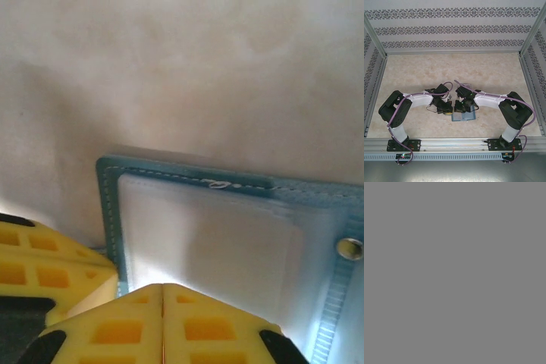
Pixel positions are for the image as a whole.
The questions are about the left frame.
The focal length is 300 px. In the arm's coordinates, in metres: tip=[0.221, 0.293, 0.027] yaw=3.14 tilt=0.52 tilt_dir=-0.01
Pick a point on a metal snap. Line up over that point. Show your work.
Metal snap: pixel (352, 247)
Going straight down, the gripper lands at: (179, 277)
Offset right in the picture ≈ 0.045 m
Offset up in the picture ≈ 0.027 m
Picture right, in the arm's axes = (cos(yaw), sin(yaw)) = (cos(3.14), sin(3.14)) = (-1.000, 0.002)
Picture up, in the arm's axes = (-sin(yaw), cos(yaw)) = (-0.002, -1.000)
Move = offset right × picture right + offset up × picture up = 0.045 × (-1.000, 0.002) + 0.027 × (-0.002, -1.000) = (-0.045, -0.027) m
Target = tip + move = (0.221, 0.293) + (-0.045, -0.027) = (0.176, 0.266) m
Length of the move = √((-0.045)² + (-0.027)²) = 0.052 m
Lined up already (within 0.02 m)? 0.052 ≥ 0.02, so no
